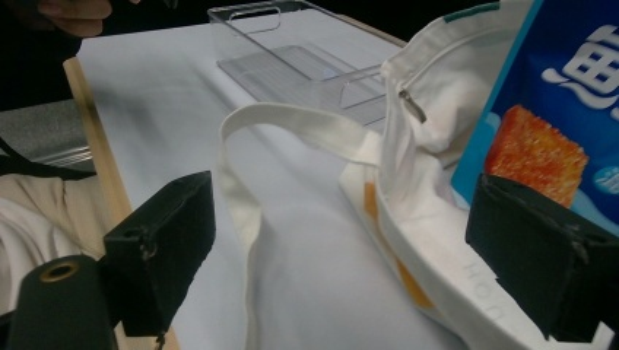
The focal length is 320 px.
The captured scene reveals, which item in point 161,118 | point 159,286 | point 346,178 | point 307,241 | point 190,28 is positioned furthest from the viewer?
point 190,28

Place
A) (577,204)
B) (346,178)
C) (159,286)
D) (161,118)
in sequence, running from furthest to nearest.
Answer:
(161,118) → (346,178) → (577,204) → (159,286)

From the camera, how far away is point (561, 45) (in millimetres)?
190

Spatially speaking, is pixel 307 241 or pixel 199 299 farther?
pixel 307 241

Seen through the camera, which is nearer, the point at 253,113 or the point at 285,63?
the point at 253,113

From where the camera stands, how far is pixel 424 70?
28.4 cm

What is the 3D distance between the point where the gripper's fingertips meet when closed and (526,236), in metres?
0.058

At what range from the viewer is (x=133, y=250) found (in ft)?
0.200

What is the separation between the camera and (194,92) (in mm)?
423

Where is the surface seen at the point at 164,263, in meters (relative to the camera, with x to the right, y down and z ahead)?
(-0.031, 0.019, 0.068)

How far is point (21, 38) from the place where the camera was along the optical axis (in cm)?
30.6

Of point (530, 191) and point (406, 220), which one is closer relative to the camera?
point (530, 191)

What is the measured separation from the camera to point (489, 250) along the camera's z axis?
8.3 centimetres

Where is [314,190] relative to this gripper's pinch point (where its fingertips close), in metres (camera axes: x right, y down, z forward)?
(-0.004, 0.008, 0.184)

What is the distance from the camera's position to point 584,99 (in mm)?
180

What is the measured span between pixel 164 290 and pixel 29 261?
0.899 ft

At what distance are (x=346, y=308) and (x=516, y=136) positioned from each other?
168 mm

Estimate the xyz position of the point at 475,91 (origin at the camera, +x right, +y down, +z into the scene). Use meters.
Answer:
(0.154, -0.078, 0.293)

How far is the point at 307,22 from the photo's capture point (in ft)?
2.168

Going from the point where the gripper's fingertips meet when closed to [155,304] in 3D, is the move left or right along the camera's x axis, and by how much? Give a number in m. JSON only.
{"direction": "left", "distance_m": 0.040}

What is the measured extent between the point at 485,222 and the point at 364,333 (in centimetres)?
14.7

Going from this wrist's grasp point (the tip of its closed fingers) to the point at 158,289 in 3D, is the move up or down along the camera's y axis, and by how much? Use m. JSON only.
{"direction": "down", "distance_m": 0.017}

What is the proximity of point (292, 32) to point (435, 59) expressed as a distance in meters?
0.398

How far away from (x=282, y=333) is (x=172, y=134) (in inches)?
9.76

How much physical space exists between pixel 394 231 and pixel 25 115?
5.959 ft

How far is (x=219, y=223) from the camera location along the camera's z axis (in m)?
0.262

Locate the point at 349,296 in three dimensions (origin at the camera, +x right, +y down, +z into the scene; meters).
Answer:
(0.028, 0.085, 0.219)
